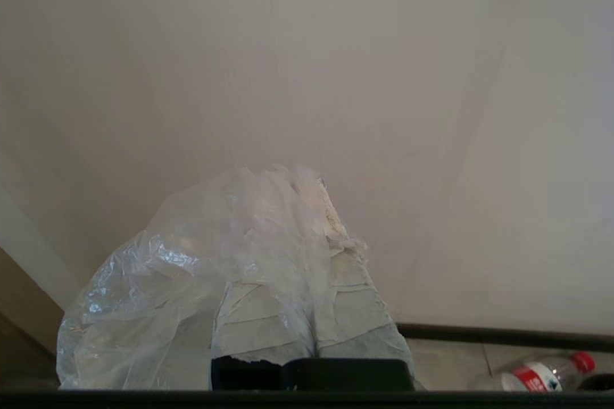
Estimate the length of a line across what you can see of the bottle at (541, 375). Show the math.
Physical size ~ 21.4 cm
Opposite edges: (474, 385), (594, 368)
Size in the image = sqrt((594 - 474)**2 + (385 - 368)**2) = 121 px
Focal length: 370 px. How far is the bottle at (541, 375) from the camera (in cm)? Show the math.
Distance from the camera = focal length * physical size / size in the image = 370 * 21.4 / 121 = 65.4 cm
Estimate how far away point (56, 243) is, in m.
0.675
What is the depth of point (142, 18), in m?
0.368
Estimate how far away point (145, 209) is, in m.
0.577
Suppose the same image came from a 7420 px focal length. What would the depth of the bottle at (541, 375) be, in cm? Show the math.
Distance from the camera = focal length * physical size / size in the image = 7420 * 21.4 / 121 = 1312.3 cm
